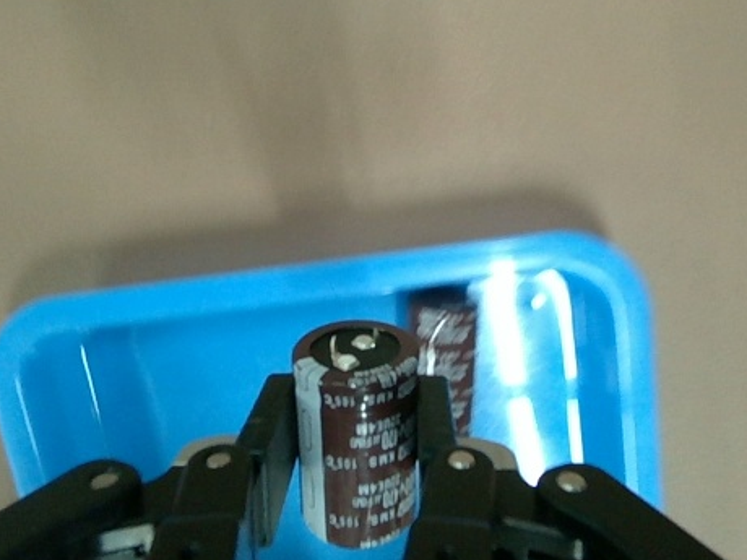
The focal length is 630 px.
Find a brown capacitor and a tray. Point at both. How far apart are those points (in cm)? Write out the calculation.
Brown capacitor: at (359, 450), depth ≈ 14.1 cm
Tray: at (114, 369), depth ≈ 27.4 cm
Gap across the image ≈ 11.6 cm
Depth gap = 27.4 - 14.1 = 13.3 cm
Distance = sqrt(gap across the image^2 + depth gap^2) = sqrt(11.6^2 + 13.3^2) = 17.6 cm
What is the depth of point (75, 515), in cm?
10.0
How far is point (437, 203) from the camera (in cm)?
26.2
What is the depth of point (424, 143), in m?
0.257
